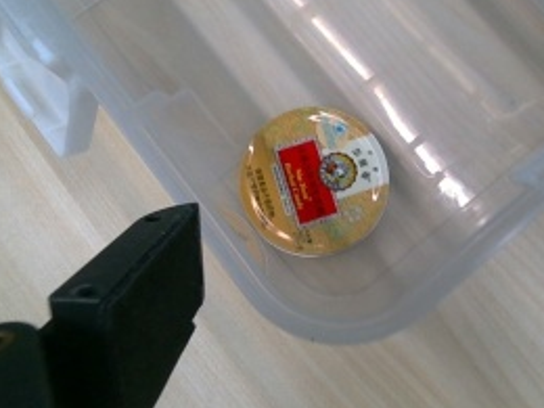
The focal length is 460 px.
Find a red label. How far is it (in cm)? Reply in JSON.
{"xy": [314, 183], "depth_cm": 20.9}
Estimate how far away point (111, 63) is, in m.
0.244
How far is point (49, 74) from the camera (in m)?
0.166
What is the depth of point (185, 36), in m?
0.248
